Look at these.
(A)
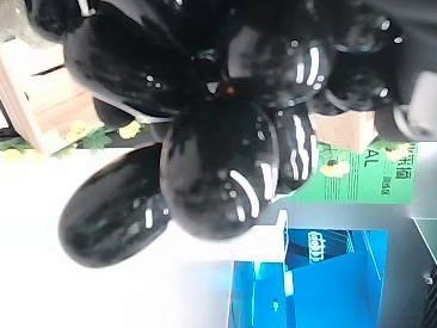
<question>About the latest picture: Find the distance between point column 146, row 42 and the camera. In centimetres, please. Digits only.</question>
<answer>8.1</answer>
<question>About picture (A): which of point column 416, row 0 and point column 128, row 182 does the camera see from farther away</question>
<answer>point column 128, row 182</answer>
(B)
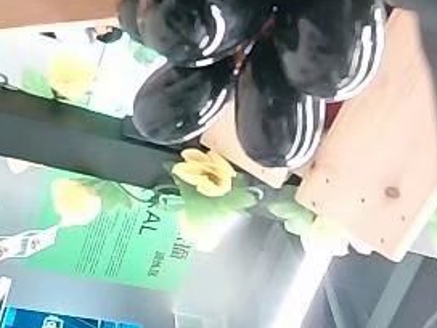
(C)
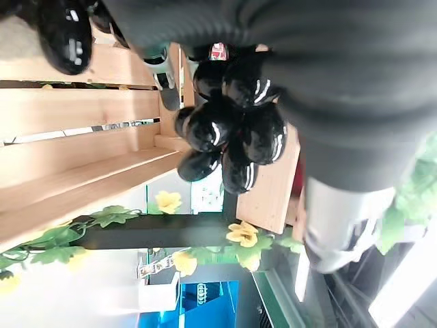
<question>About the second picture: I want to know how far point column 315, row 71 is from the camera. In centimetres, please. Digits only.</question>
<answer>7.8</answer>
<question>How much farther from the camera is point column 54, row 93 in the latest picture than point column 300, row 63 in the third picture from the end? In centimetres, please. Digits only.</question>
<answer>26.6</answer>
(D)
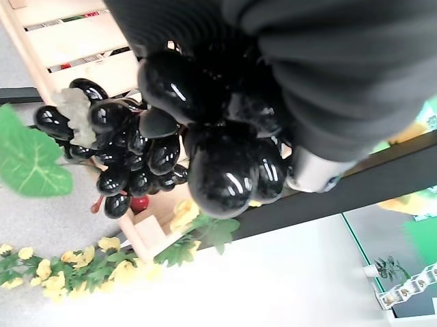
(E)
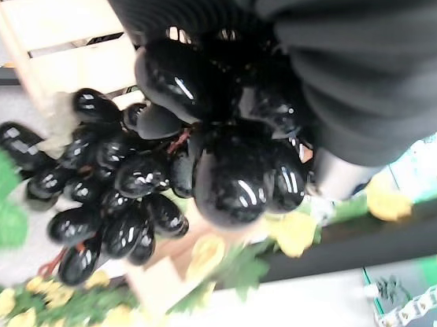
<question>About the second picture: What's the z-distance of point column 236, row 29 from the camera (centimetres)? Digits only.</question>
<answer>7.9</answer>
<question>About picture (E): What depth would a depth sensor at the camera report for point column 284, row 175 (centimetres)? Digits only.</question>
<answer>8.5</answer>
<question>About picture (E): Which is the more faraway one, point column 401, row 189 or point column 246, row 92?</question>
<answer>point column 401, row 189</answer>
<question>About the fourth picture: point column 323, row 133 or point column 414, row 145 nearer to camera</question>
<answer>point column 323, row 133</answer>
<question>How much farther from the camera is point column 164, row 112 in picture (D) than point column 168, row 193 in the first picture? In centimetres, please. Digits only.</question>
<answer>2.1</answer>
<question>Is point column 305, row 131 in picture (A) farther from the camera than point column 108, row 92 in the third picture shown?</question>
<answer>no</answer>
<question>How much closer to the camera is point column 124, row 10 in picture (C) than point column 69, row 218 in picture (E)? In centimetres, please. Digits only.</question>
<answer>7.5</answer>
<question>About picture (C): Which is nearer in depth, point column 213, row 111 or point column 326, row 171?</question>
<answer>point column 326, row 171</answer>
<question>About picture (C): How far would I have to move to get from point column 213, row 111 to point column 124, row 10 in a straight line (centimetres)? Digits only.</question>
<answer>3.9</answer>
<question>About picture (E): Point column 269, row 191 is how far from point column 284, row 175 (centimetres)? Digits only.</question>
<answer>1.2</answer>
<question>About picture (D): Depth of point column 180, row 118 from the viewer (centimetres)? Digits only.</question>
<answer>8.3</answer>
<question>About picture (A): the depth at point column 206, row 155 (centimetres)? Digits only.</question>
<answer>7.0</answer>
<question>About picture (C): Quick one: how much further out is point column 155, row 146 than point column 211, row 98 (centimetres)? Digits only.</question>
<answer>45.3</answer>
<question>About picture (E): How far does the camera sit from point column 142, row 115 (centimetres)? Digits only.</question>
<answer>10.8</answer>
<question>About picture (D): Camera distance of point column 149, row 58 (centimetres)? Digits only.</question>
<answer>7.7</answer>
